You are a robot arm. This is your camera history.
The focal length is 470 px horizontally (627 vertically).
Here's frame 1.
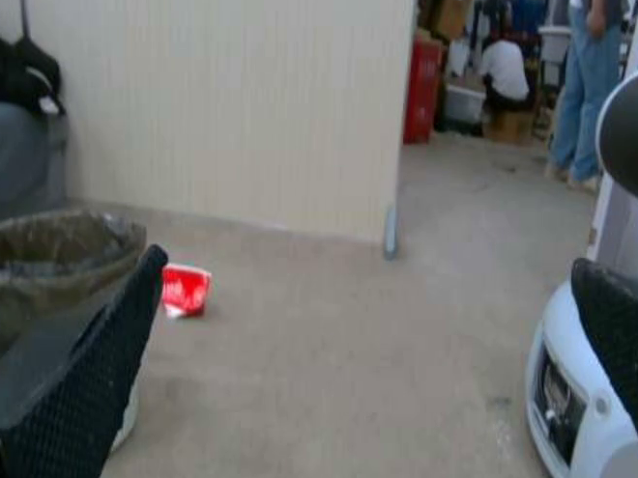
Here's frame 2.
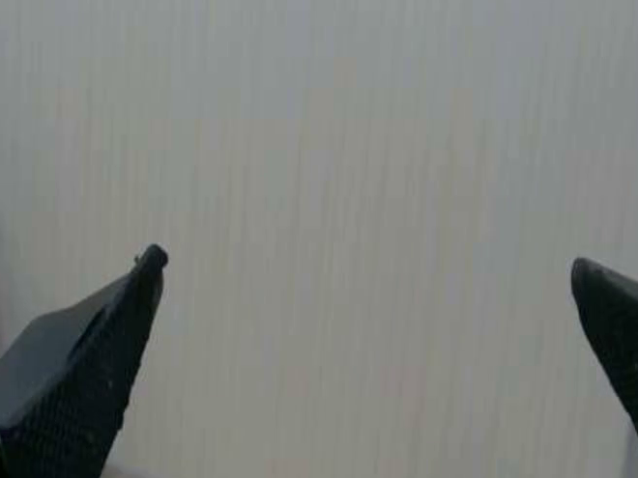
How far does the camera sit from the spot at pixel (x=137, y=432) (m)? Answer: Roughly 0.88 m
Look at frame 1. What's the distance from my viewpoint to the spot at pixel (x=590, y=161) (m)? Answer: Roughly 2.77 m
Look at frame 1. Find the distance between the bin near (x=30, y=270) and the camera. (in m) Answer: Roughly 0.63 m
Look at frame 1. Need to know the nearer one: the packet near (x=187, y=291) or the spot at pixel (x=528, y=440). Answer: The spot at pixel (x=528, y=440)
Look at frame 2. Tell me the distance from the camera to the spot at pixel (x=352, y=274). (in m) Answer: Roughly 0.77 m
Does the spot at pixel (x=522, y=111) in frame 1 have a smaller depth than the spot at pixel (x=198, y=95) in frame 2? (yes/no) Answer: No
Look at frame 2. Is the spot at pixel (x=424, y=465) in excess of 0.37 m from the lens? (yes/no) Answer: Yes
